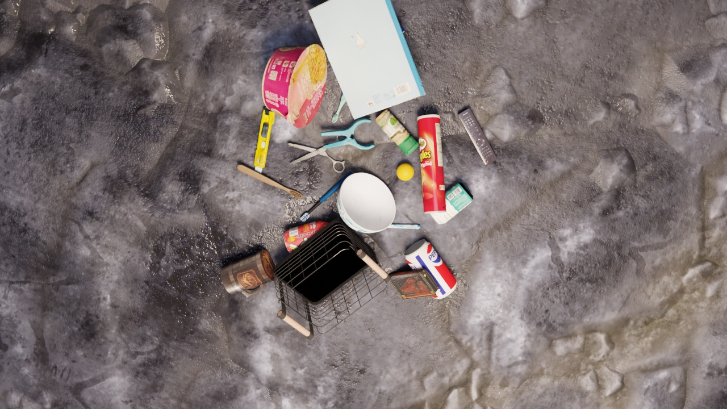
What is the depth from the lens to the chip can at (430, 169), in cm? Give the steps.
Opposite edges: (428, 114), (435, 212)
Actual span parallel to the image plane ≈ 21.9 cm
Span in the image = √((435 − 428)² + (212 − 114)²) = 98 px
Focal length ≈ 520 px
Depth = focal length × actual span ÷ span in the image = 520 × 21.9 ÷ 98 = 116.2 cm
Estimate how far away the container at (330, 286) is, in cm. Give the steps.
Opposite edges: (278, 316), (370, 247)
Actual span parallel to the image plane ≈ 26.4 cm
Span in the image = √((370 − 278)² + (316 − 247)²) = 115 px
Depth = focal length × actual span ÷ span in the image = 520 × 26.4 ÷ 115 = 119.4 cm
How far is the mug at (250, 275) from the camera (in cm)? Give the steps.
Opposite edges: (224, 287), (274, 263)
Actual span parallel to the image plane ≈ 13.4 cm
Span in the image = √((274 − 224)² + (287 − 263)²) = 55 px
Depth = focal length × actual span ÷ span in the image = 520 × 13.4 ÷ 55 = 126.7 cm
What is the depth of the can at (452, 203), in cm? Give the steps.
Opposite edges: (432, 218), (466, 190)
Actual span parallel to the image plane ≈ 10.0 cm
Span in the image = √((466 − 432)² + (218 − 190)²) = 44 px
Depth = focal length × actual span ÷ span in the image = 520 × 10.0 ÷ 44 = 118.2 cm
